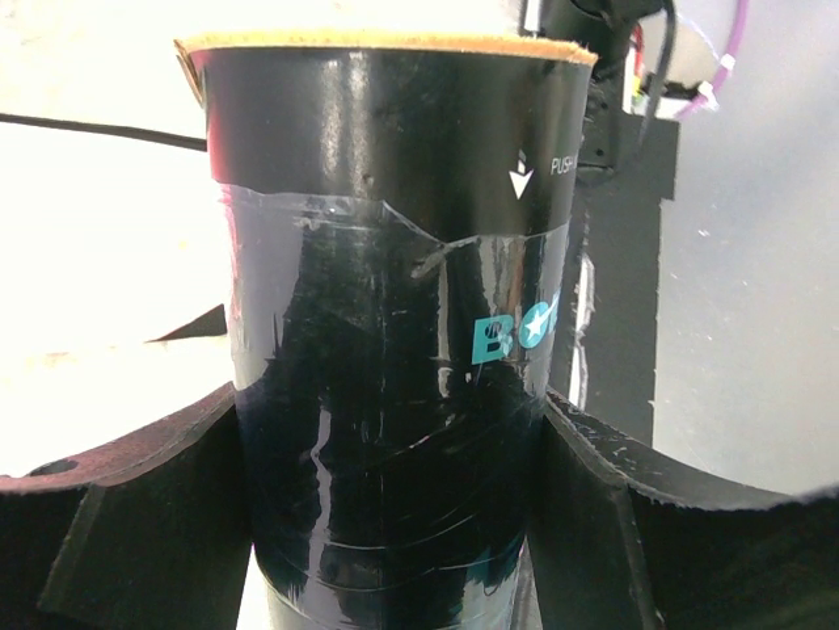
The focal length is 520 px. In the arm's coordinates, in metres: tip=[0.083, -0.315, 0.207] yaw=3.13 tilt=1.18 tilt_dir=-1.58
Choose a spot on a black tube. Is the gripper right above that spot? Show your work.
Black tube: pixel (393, 394)
Spot straight below the gripper: (397, 379)
Gap right in the picture ≈ 0.004 m
Gap up in the picture ≈ -0.015 m
Picture right, in the arm's axes = (cos(yaw), sin(yaw)) = (cos(3.13), sin(3.13)) = (-1.000, 0.012)
Picture up, in the arm's axes = (-sin(yaw), cos(yaw)) = (-0.012, -1.000)
Move = gap right · picture right + gap up · picture up = 0.004 · (-1.000, 0.012) + (-0.015) · (-0.012, -1.000) = (-0.004, 0.015) m
New position = tip + move = (0.083, -0.315) + (-0.004, 0.015) = (0.079, -0.300) m
Length of the move = √((-0.004)² + 0.015²) = 0.016 m
Lined up (within 0.02 m)? 0.016 < 0.02, so yes
